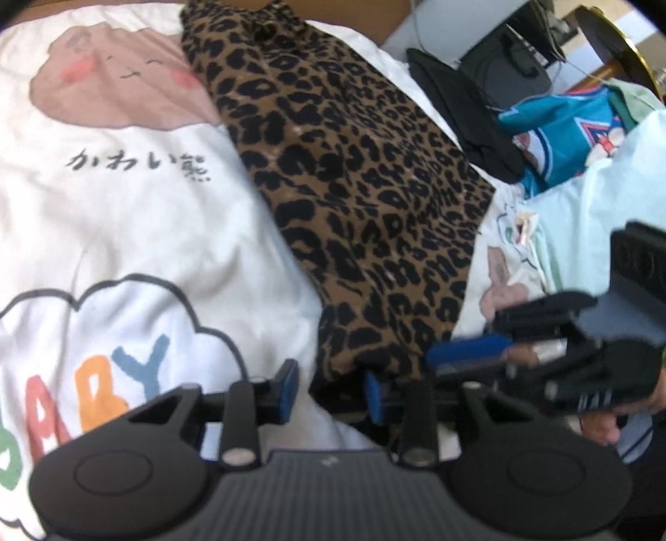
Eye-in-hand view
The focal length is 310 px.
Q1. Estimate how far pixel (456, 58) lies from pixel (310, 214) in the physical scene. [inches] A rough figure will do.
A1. ~27 in

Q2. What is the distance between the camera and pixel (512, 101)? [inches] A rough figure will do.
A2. ~29 in

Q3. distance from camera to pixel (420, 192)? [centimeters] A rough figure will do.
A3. ~27 cm

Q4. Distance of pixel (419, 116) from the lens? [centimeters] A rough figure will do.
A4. ~34 cm

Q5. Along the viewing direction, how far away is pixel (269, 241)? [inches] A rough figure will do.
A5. ~7 in

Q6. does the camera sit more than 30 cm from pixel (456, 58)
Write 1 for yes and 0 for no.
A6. 1

